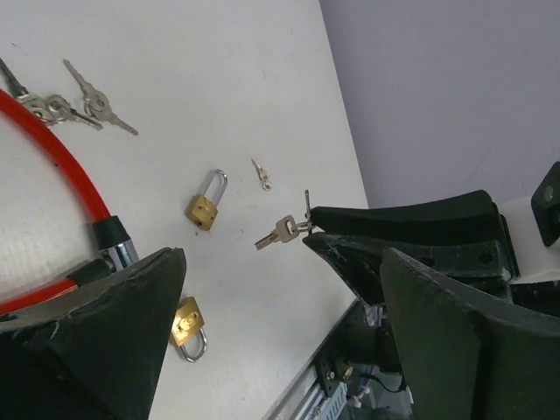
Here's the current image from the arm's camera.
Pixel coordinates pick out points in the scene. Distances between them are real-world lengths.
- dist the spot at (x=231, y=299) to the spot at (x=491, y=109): 60.3 centimetres.
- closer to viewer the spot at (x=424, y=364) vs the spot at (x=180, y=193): The spot at (x=424, y=364).
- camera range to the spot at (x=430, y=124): 70.6 centimetres.
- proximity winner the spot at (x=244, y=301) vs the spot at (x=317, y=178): The spot at (x=244, y=301).
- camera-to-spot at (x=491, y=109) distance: 64.7 centimetres.
